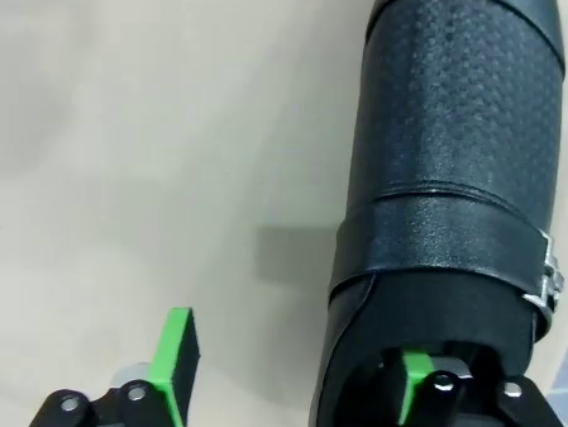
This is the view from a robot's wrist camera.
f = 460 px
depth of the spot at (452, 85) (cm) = 13.0
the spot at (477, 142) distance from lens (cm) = 12.5
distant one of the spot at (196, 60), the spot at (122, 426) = spot at (196, 60)
